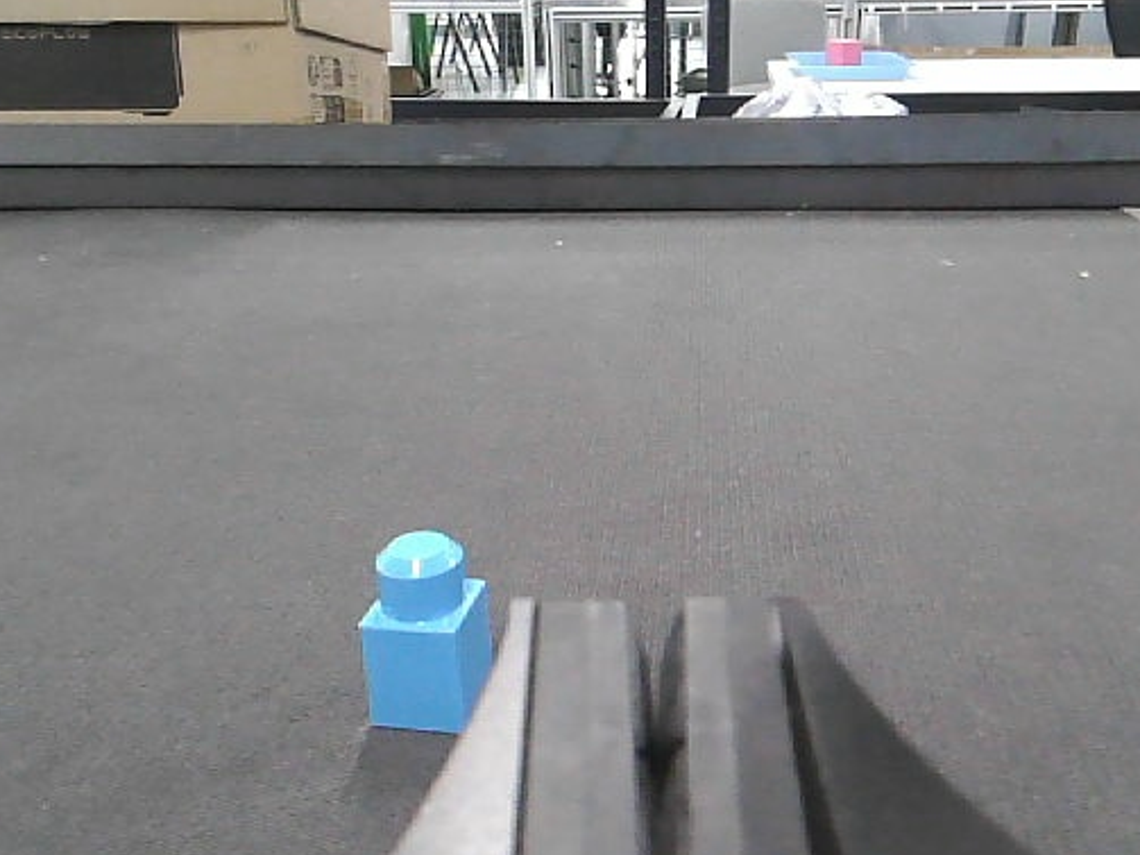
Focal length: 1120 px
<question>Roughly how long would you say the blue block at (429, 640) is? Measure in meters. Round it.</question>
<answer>0.06</answer>
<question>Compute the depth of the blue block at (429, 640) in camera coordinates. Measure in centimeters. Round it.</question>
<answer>36</answer>
